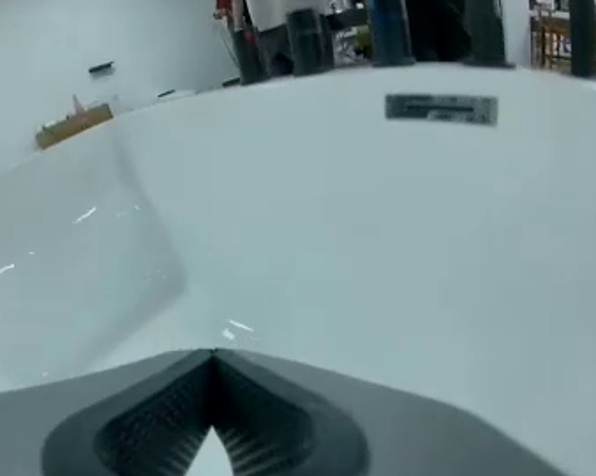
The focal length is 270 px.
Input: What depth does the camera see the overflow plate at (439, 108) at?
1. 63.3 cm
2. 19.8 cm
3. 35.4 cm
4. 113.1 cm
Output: 2
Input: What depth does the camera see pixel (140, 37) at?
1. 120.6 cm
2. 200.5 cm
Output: 2
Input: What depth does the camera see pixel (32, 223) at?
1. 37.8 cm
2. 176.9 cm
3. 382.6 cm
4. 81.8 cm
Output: 1
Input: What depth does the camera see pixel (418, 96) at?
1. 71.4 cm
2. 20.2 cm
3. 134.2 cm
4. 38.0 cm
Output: 2
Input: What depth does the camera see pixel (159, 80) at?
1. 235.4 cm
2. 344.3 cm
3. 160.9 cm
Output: 1
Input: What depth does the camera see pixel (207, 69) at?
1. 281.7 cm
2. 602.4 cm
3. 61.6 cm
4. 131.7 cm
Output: 1
